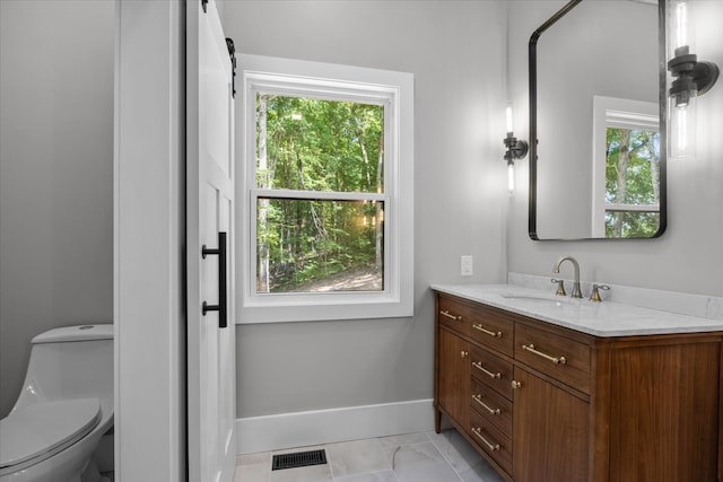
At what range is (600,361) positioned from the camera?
3.52 feet

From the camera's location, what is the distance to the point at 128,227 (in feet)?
3.18

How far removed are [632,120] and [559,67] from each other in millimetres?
588

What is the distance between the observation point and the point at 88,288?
182cm

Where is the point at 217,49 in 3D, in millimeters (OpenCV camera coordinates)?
(-553, -737, 1415)

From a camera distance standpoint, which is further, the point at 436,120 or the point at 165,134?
the point at 436,120

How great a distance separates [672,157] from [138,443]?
1967 millimetres

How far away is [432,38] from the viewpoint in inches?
89.4

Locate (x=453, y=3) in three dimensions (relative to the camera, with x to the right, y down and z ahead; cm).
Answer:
(57, -148, 230)

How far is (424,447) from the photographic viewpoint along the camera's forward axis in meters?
2.08

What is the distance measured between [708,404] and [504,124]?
1.76 metres

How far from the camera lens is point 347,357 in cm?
216

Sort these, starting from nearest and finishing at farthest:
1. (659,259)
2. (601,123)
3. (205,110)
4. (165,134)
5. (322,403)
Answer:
(165,134) → (205,110) → (659,259) → (601,123) → (322,403)

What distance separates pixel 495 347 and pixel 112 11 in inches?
95.8

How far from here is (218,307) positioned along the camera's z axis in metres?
1.18

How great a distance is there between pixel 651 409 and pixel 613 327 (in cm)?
27

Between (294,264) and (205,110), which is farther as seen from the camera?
(294,264)

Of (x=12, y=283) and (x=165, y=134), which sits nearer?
(x=165, y=134)

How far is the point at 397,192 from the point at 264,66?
1018 mm

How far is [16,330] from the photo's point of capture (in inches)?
69.0

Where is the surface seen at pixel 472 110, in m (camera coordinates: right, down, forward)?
(0.70, -0.83, 2.33)

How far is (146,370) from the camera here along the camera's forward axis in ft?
3.19

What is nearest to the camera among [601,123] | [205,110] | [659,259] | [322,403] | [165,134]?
[165,134]
